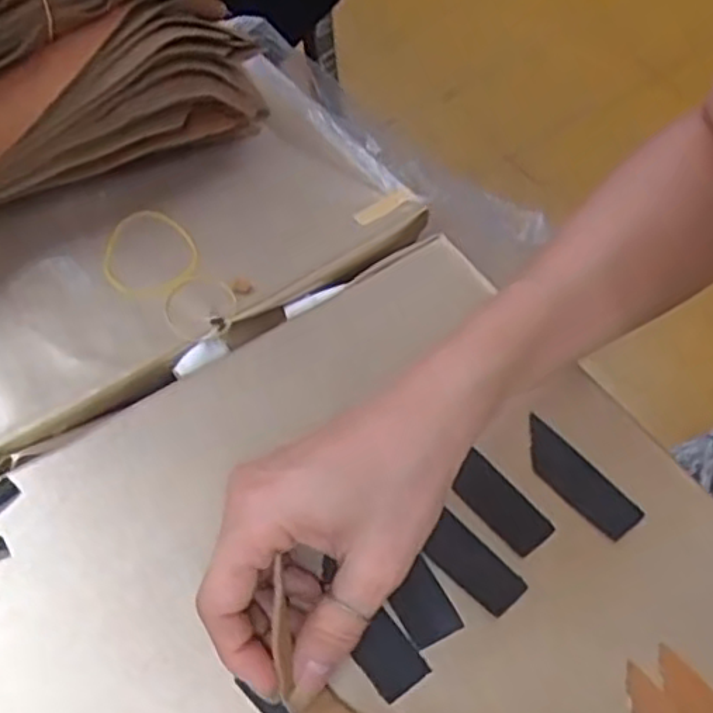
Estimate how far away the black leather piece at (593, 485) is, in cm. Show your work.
Edges: (529, 422), (639, 523)
True span ≈ 6.7 cm
Span in the image = √((639 − 529)² + (523 − 422)²) = 149 px
Focal length ≈ 810 px
Depth = focal length × true span ÷ span in the image = 810 × 6.7 ÷ 149 = 36.4 cm
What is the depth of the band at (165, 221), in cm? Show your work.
Edges: (102, 256), (200, 256)
True span ≈ 5.3 cm
Span in the image = 200 − 102 = 98 px
Depth = focal length × true span ÷ span in the image = 810 × 5.3 ÷ 98 = 43.8 cm
